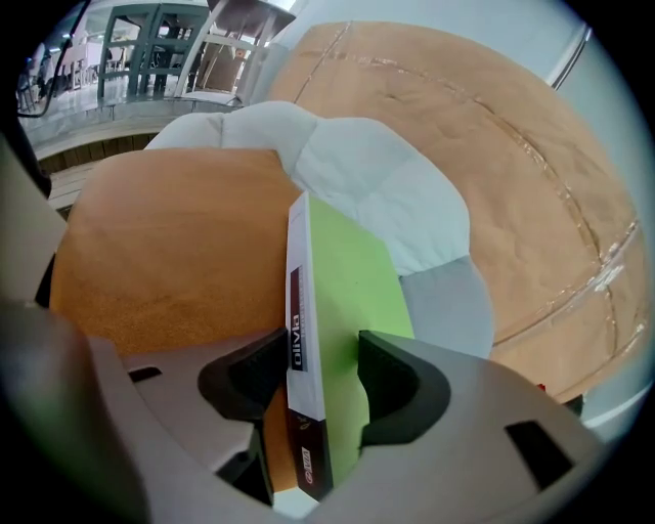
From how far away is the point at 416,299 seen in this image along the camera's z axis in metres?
0.245

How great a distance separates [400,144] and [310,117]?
0.781 ft

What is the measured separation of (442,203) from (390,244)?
13.7 centimetres

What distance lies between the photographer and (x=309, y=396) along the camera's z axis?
0.230 feet

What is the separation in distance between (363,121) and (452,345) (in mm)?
512

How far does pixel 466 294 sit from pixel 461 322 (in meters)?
0.051

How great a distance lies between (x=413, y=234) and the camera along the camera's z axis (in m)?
0.265

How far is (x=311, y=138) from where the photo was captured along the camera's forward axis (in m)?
0.323

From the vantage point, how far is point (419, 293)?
249 mm

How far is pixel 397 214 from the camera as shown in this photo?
0.278 metres

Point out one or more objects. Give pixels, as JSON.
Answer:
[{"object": "book", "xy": [348, 275]}]

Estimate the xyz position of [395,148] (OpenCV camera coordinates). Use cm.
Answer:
(15.8, -24.5, 28.9)

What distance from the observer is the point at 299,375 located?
0.080m

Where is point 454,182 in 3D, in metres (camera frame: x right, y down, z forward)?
(0.321, -0.186, 0.295)

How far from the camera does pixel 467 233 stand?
24.2 centimetres

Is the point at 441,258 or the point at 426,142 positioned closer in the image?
the point at 441,258

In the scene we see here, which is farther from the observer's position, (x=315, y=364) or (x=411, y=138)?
(x=411, y=138)
